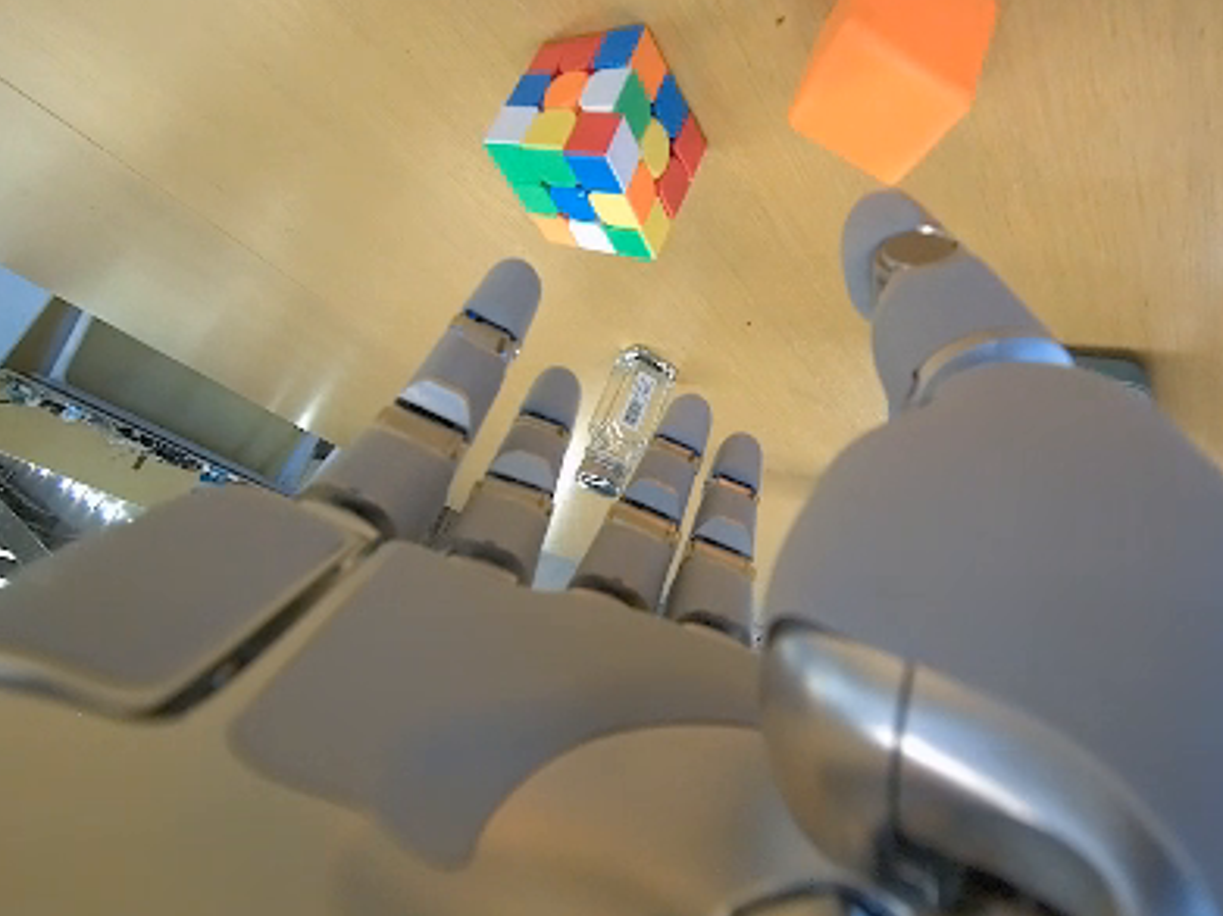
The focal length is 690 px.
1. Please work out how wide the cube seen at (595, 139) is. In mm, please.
Looks like 77 mm.
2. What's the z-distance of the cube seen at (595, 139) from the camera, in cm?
Roughly 25.1 cm from the viewpoint.
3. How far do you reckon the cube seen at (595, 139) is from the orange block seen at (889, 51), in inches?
Around 4.3 in.
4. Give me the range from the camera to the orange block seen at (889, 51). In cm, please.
Approximately 19.3 cm.
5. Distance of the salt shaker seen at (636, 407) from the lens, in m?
The salt shaker seen at (636, 407) sits about 0.499 m away.
